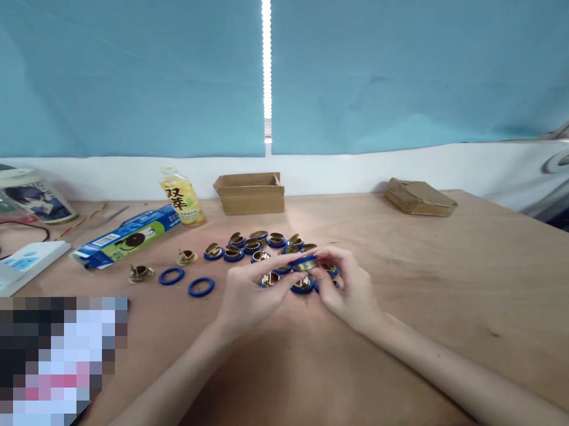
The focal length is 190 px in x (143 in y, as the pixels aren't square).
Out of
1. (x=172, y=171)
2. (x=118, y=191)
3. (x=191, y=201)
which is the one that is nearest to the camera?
(x=172, y=171)

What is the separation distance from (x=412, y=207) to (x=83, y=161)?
3.123 feet

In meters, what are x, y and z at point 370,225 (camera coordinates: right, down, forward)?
(0.225, 0.044, 0.491)

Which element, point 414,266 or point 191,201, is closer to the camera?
point 414,266

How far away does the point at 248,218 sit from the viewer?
53.8cm

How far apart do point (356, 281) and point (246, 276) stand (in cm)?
12.5

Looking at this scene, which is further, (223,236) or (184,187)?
(223,236)

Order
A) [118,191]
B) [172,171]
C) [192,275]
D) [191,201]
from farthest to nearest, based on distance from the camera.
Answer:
1. [118,191]
2. [191,201]
3. [172,171]
4. [192,275]

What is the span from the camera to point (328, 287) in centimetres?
23.5

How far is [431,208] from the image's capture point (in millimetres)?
502

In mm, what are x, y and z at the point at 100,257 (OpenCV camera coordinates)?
(-368, 118, 366)

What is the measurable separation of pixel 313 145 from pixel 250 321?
0.532 meters

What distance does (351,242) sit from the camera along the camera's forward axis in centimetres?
43.3

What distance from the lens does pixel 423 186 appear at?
584 mm

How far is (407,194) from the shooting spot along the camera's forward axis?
1.754 feet

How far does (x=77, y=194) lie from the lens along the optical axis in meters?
0.576

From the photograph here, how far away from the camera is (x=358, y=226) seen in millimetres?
489

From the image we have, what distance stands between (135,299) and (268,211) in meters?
0.369

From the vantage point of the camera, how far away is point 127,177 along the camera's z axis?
597 millimetres

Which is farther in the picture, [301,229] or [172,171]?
[301,229]

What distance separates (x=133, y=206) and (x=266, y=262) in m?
0.618

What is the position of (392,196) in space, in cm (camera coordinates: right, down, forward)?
(34.9, -6.9, 60.7)

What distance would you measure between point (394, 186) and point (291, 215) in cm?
34.2
